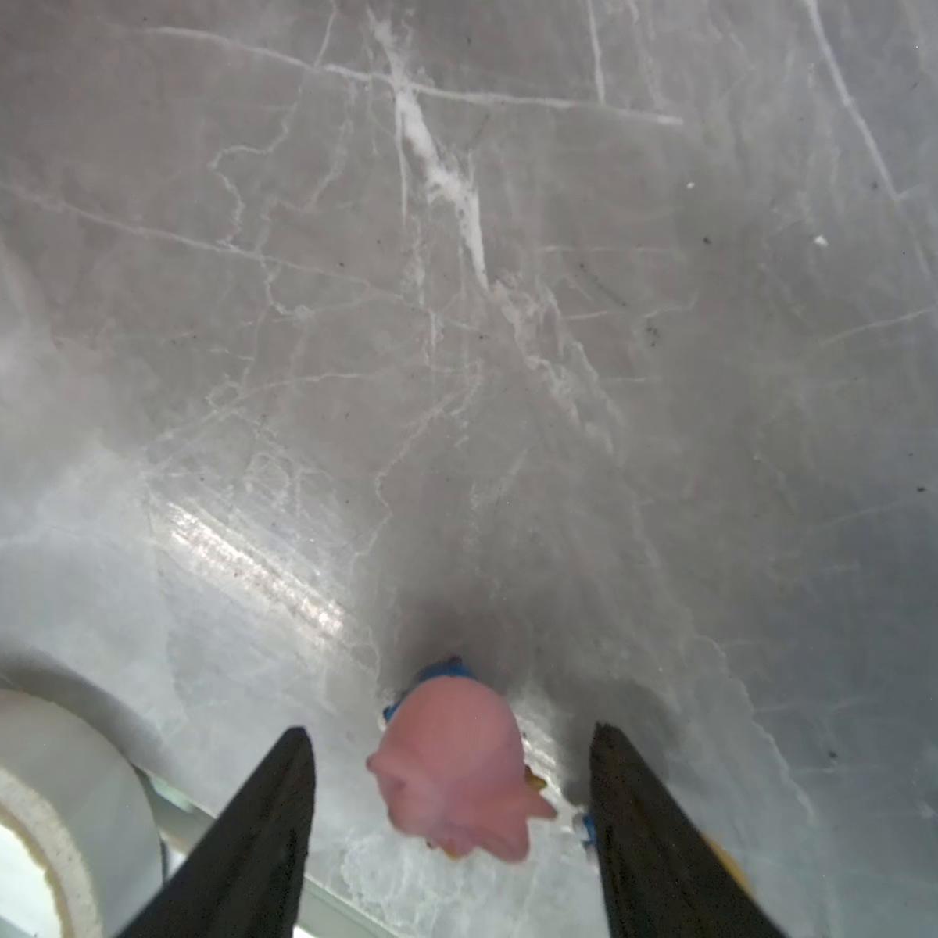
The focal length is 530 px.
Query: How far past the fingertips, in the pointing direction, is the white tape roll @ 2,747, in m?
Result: 0.014 m.
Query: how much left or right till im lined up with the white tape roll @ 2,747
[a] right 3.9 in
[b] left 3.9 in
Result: b
